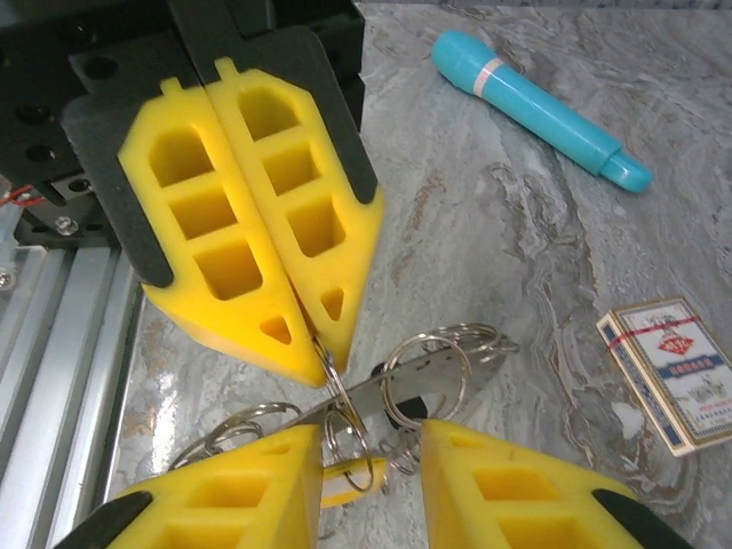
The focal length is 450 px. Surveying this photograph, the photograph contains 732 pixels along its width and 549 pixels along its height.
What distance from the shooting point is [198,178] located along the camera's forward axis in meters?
0.08

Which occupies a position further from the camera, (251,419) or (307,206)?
(251,419)

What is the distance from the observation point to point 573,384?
0.899 feet

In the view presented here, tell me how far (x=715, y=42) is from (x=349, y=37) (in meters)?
0.65

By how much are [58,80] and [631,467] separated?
302 millimetres

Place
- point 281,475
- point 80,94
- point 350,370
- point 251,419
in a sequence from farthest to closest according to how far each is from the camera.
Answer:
1. point 350,370
2. point 251,419
3. point 80,94
4. point 281,475

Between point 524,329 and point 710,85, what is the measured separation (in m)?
0.42

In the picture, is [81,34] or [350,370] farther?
[350,370]

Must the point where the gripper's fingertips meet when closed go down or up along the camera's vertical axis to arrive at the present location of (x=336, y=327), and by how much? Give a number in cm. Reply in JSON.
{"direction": "up", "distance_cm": 2.5}

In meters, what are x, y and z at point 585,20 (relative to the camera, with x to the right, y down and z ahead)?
(0.276, -0.324, 0.561)

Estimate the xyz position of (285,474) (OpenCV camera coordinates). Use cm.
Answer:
(-1.3, 3.1, 7.0)

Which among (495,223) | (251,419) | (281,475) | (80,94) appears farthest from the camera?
(495,223)

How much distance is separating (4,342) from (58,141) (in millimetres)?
229

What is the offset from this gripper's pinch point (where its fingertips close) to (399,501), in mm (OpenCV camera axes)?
(16, 82, 137)

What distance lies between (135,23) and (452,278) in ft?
0.84

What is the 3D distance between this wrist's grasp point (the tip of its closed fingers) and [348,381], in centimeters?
17.5

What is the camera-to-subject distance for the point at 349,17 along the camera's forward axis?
0.408ft

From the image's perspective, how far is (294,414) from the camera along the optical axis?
0.25 meters

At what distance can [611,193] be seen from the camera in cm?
37.6

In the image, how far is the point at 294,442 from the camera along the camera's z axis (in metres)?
0.08

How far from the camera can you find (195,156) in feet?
0.30

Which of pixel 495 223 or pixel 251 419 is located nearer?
pixel 251 419

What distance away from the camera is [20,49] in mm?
84

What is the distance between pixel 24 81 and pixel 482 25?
555 millimetres

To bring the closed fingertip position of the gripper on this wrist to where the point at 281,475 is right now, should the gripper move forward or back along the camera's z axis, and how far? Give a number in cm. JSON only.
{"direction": "back", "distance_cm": 2.4}

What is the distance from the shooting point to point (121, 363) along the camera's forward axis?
264 mm

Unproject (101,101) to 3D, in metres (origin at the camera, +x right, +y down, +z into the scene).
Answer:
(-0.050, -0.033, 0.083)
